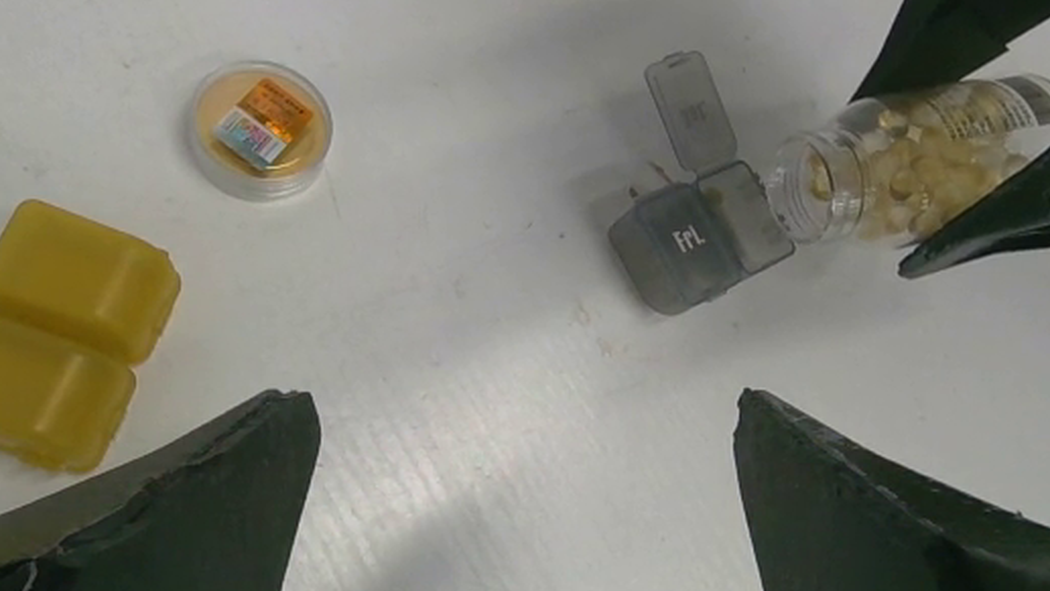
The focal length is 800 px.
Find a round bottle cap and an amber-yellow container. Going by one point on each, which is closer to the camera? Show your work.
Round bottle cap: pixel (258, 120), depth ≈ 22.5 cm
Amber-yellow container: pixel (11, 386), depth ≈ 17.5 cm
Compare the depths: 17.5 < 22.5
Closer to the camera: amber-yellow container
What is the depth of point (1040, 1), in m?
0.237
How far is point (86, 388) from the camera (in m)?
0.184
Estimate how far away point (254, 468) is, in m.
0.121
